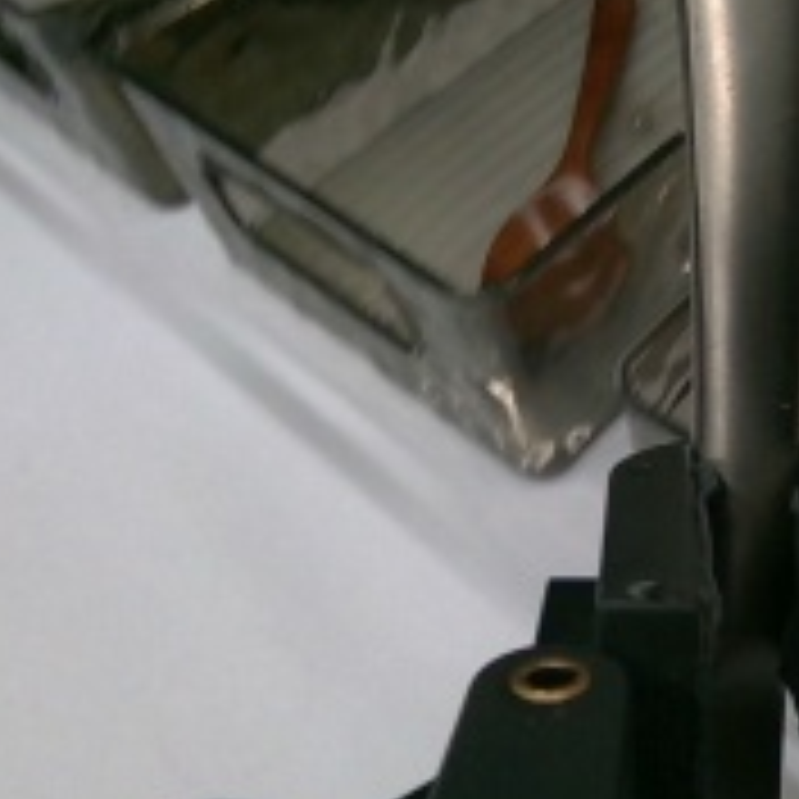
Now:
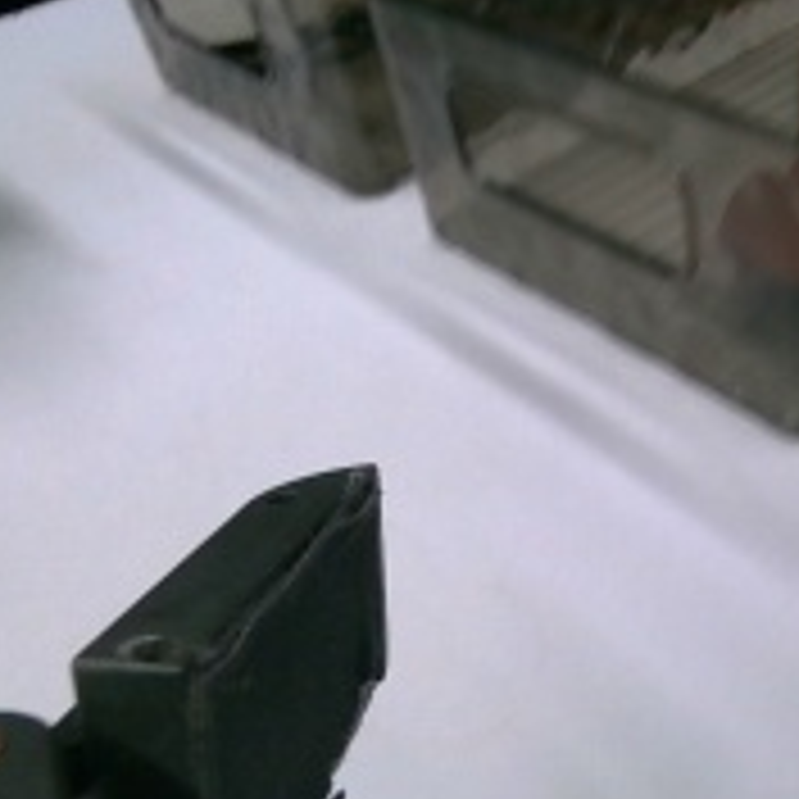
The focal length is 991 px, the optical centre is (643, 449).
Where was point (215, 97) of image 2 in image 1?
[12, 90]
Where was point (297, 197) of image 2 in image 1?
[104, 206]
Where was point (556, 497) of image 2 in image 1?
[328, 542]
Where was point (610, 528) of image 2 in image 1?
[370, 574]
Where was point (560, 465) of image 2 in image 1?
[333, 510]
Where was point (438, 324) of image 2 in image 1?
[234, 359]
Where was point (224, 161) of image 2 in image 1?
[33, 161]
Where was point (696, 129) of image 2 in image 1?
[391, 266]
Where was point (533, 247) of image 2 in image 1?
[306, 294]
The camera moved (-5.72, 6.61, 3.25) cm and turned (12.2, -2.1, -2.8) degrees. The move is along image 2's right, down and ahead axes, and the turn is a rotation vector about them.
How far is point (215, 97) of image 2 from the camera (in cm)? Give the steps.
In image 1: (12, 90)
Lens distortion: small
Corrected for the turn = (12, 90) rotated by (-12.2, 2.1, 2.8) degrees = (106, 293)
Parallax in y = 293 − 97 = 196 px
Pixels from centre = 293 − 449 = -156 px
Depth = (focal length × move down − pixels from centre × move ahead) / parallax = (991 × 6.61 − (-156) × 3.25) / 196 = (6550.51 − (-507)) / 196 = 7057.51 / 196 = 36.0 cm
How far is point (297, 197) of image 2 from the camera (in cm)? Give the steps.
In image 1: (104, 206)
Lens distortion: small
Corrected for the turn = (104, 206) rotated by (-12.2, 2.1, 2.8) degrees = (173, 400)
Parallax in y = 400 − 197 = 203 px
Pixels from centre = 400 − 449 = -49 px
Depth = (focal length × move down − pixels from centre × move ahead) / parallax = (991 × 6.61 − (-49) × 3.25) / 203 = (6550.51 − (-159.25)) / 203 = 6709.76 / 203 = 33.1 cm
